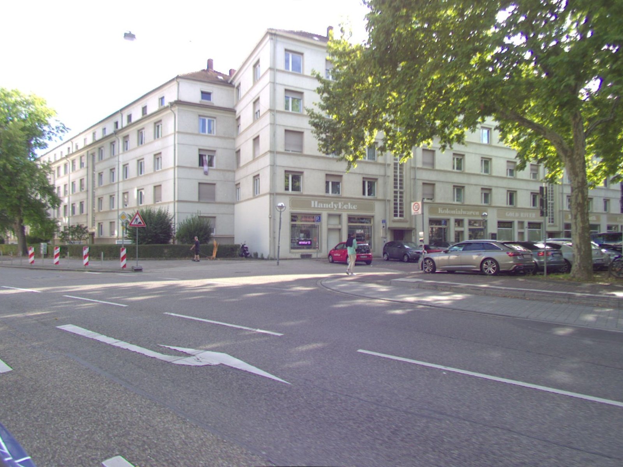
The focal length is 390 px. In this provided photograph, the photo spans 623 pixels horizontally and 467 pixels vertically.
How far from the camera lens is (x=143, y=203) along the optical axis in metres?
38.3

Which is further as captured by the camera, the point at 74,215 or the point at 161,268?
the point at 74,215

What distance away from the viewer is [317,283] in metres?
13.9

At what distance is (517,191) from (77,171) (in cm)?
5494

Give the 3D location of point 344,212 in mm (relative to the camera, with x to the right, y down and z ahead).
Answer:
(2622, -1630, 31365)

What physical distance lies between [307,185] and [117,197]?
981 inches

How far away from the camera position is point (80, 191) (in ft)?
169

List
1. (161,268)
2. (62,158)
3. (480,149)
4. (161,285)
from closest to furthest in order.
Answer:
(161,285) < (161,268) < (480,149) < (62,158)

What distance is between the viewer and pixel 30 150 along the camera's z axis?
37.8 m

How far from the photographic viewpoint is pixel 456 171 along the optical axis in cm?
3728

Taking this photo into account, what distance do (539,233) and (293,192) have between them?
29.8m

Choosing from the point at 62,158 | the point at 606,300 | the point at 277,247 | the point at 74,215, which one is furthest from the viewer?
the point at 62,158

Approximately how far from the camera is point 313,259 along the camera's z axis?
3001cm

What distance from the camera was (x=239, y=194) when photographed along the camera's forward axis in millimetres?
34741

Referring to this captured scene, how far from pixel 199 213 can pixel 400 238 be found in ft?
59.5

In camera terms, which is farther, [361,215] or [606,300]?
[361,215]

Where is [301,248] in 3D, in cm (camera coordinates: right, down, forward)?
(-78, 114, 2988)

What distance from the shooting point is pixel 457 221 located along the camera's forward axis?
37599mm

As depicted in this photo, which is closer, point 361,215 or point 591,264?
point 591,264

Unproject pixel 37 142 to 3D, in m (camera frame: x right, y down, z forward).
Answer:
(-31.21, -10.04, 43.23)

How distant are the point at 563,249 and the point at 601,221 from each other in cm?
3921

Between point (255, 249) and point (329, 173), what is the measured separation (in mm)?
8313

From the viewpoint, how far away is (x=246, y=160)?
3333 centimetres
